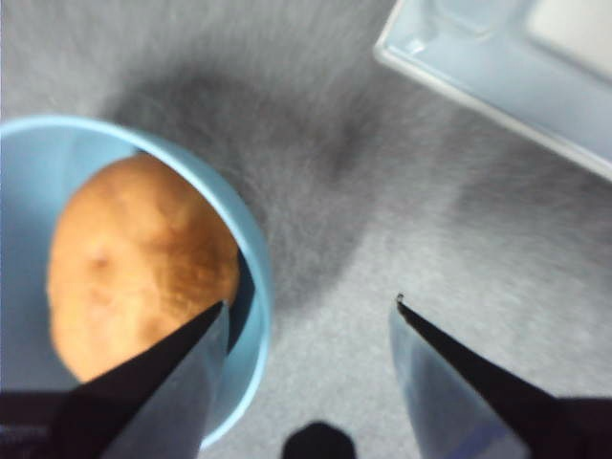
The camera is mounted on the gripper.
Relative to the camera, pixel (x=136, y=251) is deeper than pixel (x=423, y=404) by 1 inch.
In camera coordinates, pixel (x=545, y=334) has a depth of 7 inches.
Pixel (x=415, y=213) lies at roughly 7 inches from the camera.
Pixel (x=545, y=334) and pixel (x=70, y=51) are 9 inches apart.
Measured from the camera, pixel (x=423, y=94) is 6 inches away.
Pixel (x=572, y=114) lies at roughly 6 inches from the camera.
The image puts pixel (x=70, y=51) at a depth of 7 inches.
